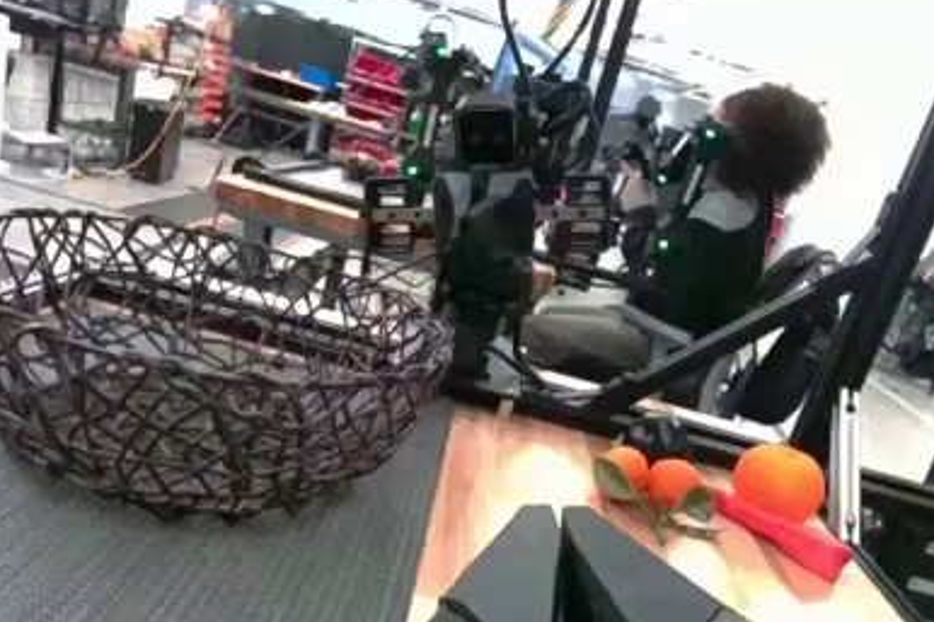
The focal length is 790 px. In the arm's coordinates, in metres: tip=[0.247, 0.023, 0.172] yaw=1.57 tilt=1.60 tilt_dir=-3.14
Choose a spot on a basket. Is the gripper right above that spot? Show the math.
Basket: at (206, 386)
Going straight down, the gripper lands: below the picture
Gap right in the picture: about -0.134 m
Gap up in the picture: about 0.274 m
Picture right, in the arm's axes = (cos(yaw), sin(yaw)) = (cos(1.57), sin(1.57)) = (0.001, 1.000)
Picture up, in the arm's axes = (-sin(yaw), cos(yaw)) = (-1.000, 0.001)
Move = gap right * picture right + gap up * picture up = -0.134 * (0.001, 1.000) + 0.274 * (-1.000, 0.001) = (-0.274, -0.134) m
Target = tip + move = (0.247, 0.023) + (-0.274, -0.134) = (-0.027, -0.111) m
Length of the move = sqrt((-0.274)^2 + (-0.134)^2) = 0.305 m
Lined up (within 0.02 m)? 0.305 >= 0.02, so no
